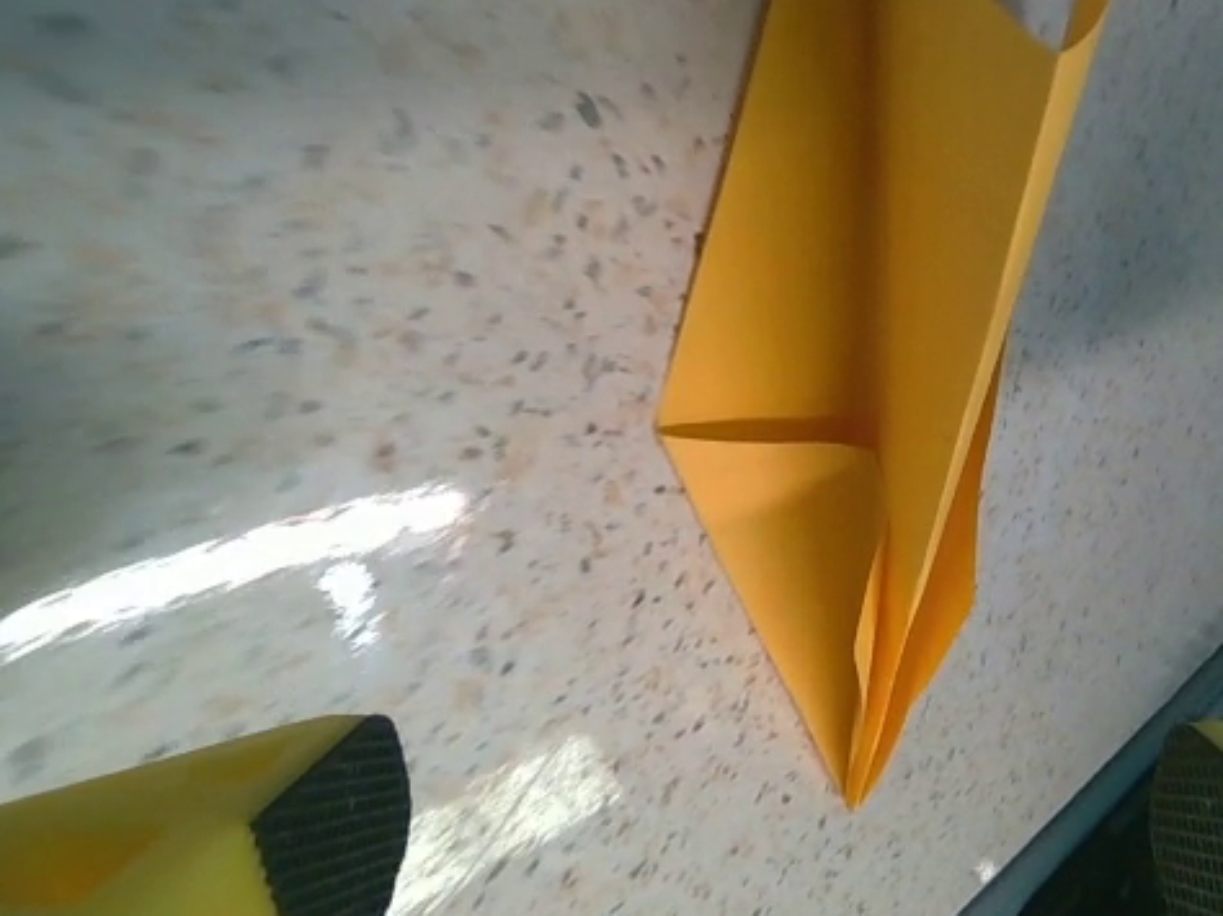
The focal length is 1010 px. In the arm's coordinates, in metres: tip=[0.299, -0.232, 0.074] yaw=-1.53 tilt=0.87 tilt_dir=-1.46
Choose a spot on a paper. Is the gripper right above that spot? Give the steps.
Paper: pixel (904, 125)
Going straight down, the gripper lands at: (411, 537)
Offset right in the picture: about 0.077 m
Offset up in the picture: about 0.046 m
Picture right, in the arm's axes = (cos(yaw), sin(yaw)) = (cos(-1.53), sin(-1.53)) = (0.041, -0.999)
Picture up, in the arm's axes = (-sin(yaw), cos(yaw)) = (0.999, 0.041)
Move = offset right * picture right + offset up * picture up = 0.077 * (0.041, -0.999) + 0.046 * (0.999, 0.041) = (0.049, -0.075) m
Target = tip + move = (0.299, -0.232) + (0.049, -0.075) = (0.348, -0.307) m
Length of the move = sqrt(0.049^2 + (-0.075)^2) = 0.090 m
Lined up (within 0.02 m)? 0.090 >= 0.02, so no
